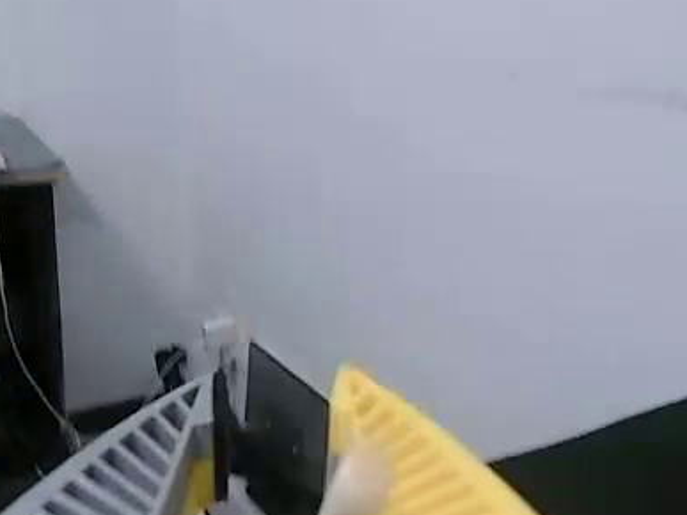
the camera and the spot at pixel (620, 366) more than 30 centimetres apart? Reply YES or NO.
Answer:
YES
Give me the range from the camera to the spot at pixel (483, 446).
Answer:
Roughly 99.2 centimetres
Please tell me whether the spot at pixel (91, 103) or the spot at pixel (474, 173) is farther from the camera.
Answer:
The spot at pixel (91, 103)
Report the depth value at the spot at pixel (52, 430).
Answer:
Roughly 166.9 centimetres
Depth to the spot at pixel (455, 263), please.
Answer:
Roughly 96.5 centimetres
